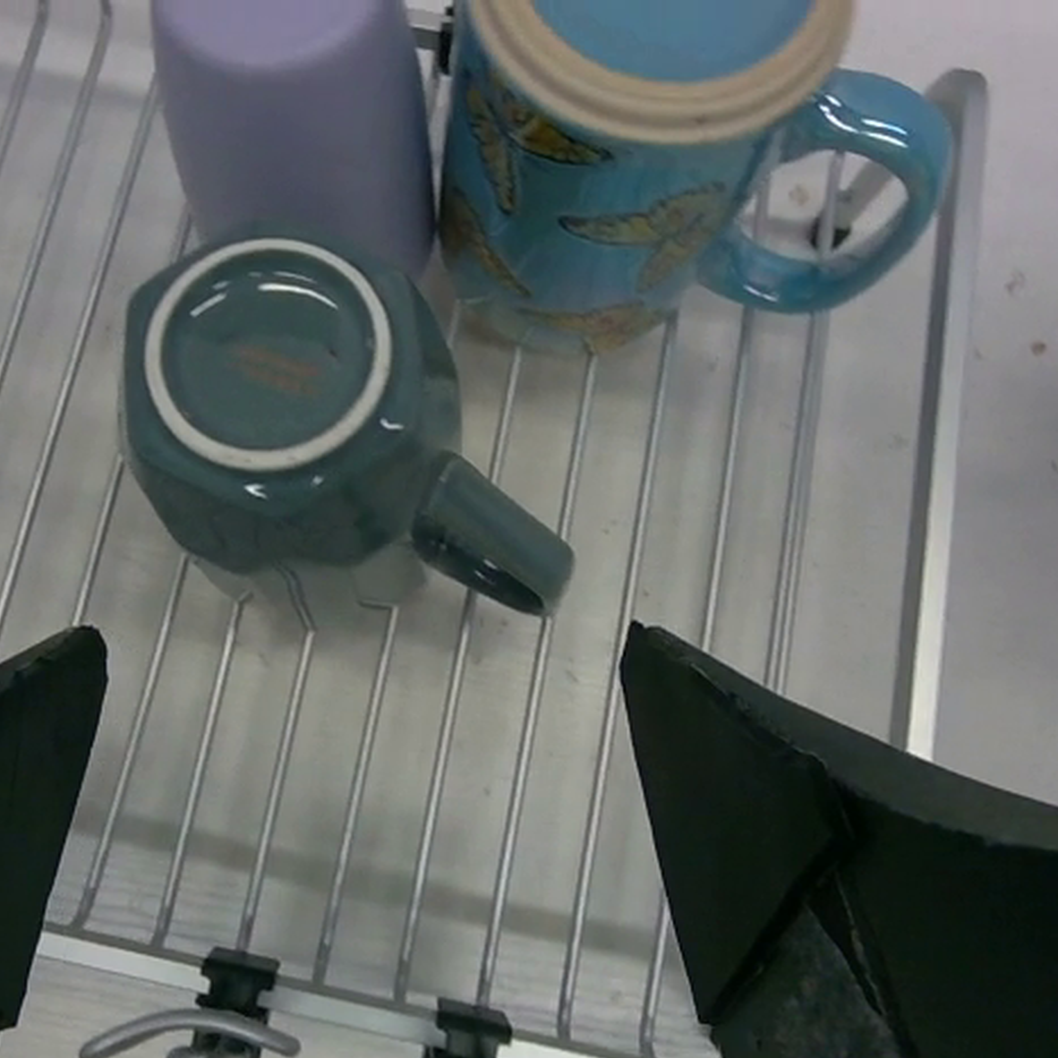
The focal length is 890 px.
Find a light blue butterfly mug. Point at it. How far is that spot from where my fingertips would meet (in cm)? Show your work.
Where the fingertips would meet: at (355, 697), depth ≈ 14.8 cm
Light blue butterfly mug: at (619, 125), depth ≈ 17.6 cm
Ahead = object depth − fingertip depth = 17.6 − 14.8 = 2.8 cm
Right of the fingertips ≈ 5.2 cm
Down from the fingertips ≈ -11.0 cm
Total distance = √(ahead² + right² + down²) = √(2.8² + 5.2² + (-11.0)²) = 12.5 cm
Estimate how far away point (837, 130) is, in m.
0.20
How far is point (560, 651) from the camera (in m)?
0.31
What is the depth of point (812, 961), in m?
0.08
